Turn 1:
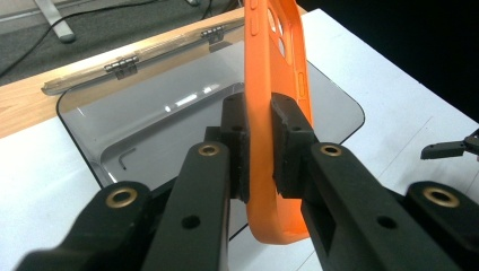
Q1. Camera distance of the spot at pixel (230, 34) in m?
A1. 0.278m

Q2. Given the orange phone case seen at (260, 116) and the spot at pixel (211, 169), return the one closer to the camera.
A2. The spot at pixel (211, 169)

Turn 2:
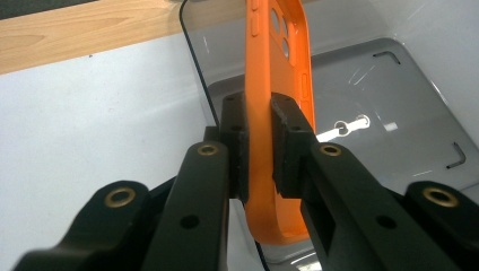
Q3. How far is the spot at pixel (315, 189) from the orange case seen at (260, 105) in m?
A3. 0.045m

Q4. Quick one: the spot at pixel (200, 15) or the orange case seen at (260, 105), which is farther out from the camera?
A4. The spot at pixel (200, 15)

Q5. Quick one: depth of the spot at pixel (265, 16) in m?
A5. 0.130m

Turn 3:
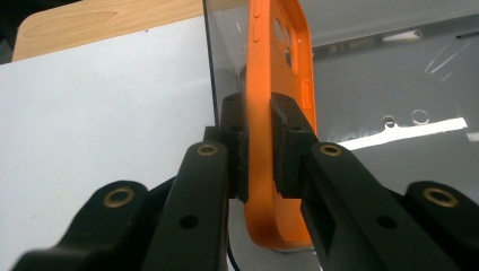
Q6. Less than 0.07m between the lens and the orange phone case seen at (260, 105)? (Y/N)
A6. N

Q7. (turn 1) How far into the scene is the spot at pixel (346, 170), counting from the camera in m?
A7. 0.070m

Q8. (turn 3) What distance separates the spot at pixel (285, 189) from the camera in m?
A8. 0.091m

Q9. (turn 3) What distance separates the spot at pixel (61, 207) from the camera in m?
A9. 0.216m

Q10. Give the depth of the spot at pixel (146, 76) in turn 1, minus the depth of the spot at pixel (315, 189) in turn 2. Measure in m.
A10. 0.265m

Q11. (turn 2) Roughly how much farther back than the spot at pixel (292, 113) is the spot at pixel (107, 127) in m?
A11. 0.120m

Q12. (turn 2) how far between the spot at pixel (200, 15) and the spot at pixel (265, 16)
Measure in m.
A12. 0.163m

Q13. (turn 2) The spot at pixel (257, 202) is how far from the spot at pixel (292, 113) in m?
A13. 0.038m

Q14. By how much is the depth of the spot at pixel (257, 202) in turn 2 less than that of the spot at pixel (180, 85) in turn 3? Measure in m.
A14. 0.139m

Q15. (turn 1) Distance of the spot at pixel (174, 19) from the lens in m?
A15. 1.483m

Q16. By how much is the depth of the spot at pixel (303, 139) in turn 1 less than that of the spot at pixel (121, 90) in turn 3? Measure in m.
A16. 0.160m

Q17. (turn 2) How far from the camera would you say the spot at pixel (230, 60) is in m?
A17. 0.248m

